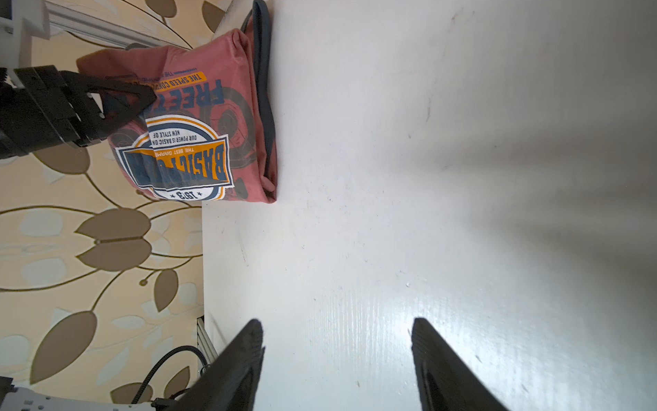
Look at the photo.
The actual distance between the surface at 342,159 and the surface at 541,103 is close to 13.1 centimetres.
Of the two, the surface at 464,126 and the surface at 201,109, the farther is the surface at 201,109.
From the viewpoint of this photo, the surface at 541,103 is 10.3 centimetres away.
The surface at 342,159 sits 20.2 centimetres from the camera.
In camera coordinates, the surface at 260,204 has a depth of 32.3 centimetres.
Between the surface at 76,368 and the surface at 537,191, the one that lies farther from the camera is the surface at 76,368.
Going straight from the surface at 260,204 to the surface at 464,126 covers 26.2 centimetres.
